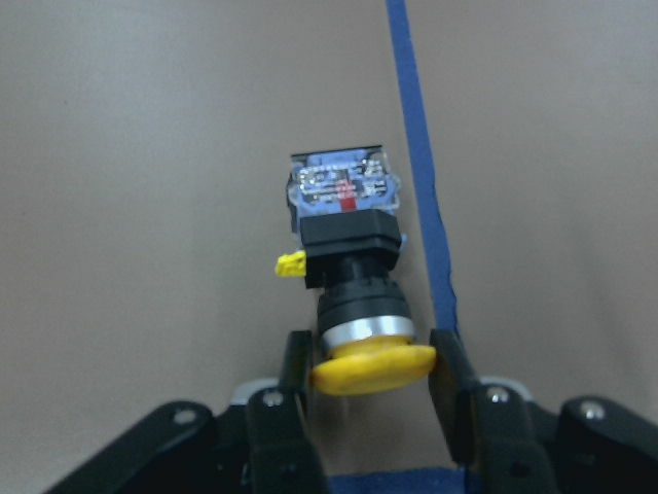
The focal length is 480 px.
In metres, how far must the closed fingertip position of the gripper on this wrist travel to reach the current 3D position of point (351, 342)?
0.023

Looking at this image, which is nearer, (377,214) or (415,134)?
(377,214)

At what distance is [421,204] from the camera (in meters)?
0.191

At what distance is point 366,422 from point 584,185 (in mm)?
131

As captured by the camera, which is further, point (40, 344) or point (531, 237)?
point (531, 237)

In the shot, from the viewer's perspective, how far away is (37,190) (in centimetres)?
18.2

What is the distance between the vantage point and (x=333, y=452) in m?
0.154

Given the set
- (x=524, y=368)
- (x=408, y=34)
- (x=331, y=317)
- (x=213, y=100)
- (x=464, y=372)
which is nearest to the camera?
(x=464, y=372)

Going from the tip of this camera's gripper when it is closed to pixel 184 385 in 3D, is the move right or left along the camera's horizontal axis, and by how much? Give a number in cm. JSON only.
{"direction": "left", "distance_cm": 6.2}

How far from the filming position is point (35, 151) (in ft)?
0.618

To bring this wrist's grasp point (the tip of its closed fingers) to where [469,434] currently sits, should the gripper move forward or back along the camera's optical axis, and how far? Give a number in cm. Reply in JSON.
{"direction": "back", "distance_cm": 5.6}

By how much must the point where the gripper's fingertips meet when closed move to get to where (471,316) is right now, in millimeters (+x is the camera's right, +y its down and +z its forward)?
(37, -13, 16)

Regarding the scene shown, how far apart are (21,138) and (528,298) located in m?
0.207

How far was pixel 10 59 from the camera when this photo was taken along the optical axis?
8.05 inches

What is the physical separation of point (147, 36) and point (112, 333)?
13.3 centimetres

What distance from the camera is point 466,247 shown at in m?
0.185

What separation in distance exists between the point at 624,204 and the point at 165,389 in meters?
0.191

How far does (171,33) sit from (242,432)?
0.597ft

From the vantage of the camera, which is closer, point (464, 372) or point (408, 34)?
point (464, 372)

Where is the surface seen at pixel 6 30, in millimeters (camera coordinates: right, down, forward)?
(-146, -95, 210)

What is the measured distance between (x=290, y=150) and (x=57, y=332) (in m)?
0.108

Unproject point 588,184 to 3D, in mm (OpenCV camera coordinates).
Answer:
(105, -25, 200)

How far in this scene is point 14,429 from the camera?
5.92 inches

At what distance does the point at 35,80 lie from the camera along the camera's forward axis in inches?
7.91

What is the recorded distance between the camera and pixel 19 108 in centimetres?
19.5

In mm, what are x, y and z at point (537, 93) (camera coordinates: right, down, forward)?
(90, -69, 217)

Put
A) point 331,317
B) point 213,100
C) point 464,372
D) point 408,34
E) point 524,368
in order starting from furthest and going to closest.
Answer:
point 408,34 → point 213,100 → point 524,368 → point 331,317 → point 464,372
